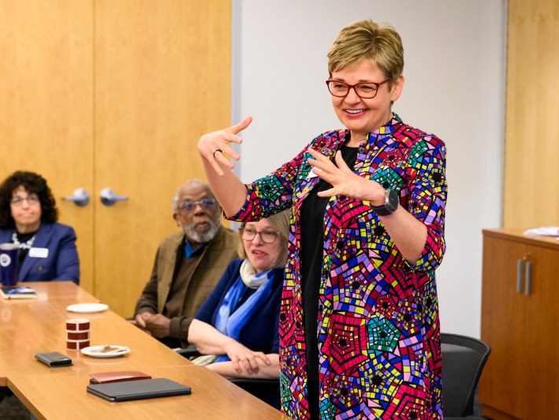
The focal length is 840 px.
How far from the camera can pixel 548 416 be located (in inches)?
159

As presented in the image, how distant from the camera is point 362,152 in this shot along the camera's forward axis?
2084 mm

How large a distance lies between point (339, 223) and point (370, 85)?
0.34 m

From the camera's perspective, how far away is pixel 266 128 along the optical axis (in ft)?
18.4

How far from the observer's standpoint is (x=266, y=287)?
122 inches

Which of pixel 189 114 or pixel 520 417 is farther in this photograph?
pixel 189 114

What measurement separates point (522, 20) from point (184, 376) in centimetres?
415

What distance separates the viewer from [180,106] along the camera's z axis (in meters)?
5.42

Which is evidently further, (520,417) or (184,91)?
(184,91)

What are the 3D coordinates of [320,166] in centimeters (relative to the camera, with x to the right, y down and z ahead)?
(9, -9, 181)

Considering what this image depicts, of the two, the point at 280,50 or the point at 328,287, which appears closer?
the point at 328,287

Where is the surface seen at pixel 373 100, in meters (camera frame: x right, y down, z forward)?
(0.23, -0.26, 2.03)

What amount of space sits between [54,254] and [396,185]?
3.00m

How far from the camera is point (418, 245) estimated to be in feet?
5.93

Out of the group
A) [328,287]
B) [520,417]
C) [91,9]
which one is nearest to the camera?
[328,287]

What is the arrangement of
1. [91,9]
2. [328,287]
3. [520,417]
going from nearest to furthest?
[328,287], [520,417], [91,9]

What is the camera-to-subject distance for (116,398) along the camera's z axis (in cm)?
209

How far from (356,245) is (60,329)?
5.16ft

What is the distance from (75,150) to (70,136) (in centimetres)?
9

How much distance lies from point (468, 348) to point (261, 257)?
894mm

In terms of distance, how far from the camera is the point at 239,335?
3174 millimetres

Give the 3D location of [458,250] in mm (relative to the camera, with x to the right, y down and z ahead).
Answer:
(1304, 296, 6151)

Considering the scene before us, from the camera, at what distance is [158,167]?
17.7 ft
